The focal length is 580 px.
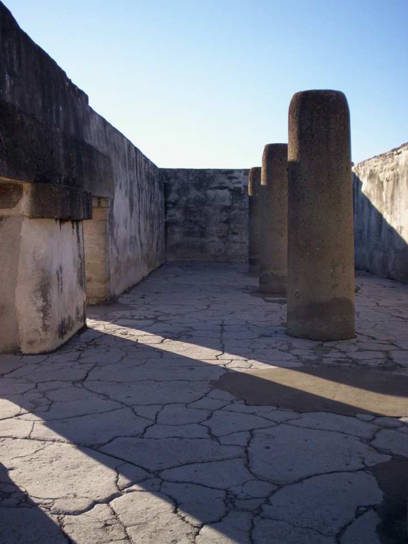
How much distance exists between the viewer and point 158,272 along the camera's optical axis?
37.9 feet

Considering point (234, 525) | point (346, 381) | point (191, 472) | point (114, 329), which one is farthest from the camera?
point (114, 329)

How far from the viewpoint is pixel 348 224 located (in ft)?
15.8

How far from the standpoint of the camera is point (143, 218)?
33.6 ft

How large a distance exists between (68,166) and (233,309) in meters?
2.72

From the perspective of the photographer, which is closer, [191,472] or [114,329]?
[191,472]

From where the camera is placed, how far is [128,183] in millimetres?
8654

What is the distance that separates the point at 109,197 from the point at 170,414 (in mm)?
4029

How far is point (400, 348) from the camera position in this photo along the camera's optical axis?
4696 mm

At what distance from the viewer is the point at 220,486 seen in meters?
2.32

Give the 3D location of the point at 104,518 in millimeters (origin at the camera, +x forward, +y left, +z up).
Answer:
(2078, 355, -878)

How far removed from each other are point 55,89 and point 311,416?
340 centimetres

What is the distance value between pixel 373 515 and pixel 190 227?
12489 millimetres

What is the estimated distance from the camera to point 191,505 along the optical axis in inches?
85.4

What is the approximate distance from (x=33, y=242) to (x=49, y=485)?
2346mm

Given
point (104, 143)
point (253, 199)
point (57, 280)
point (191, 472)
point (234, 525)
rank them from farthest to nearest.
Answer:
point (253, 199), point (104, 143), point (57, 280), point (191, 472), point (234, 525)

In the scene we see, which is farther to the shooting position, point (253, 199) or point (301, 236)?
point (253, 199)

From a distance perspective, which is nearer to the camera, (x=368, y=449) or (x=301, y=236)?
(x=368, y=449)

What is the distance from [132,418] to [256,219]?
8251 mm

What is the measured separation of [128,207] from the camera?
857cm

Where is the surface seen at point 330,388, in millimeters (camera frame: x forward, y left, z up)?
(3640, -787, -727)

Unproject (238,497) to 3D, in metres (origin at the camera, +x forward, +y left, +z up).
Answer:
(2.23, -0.13, -0.86)

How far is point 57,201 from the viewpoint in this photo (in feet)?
14.3
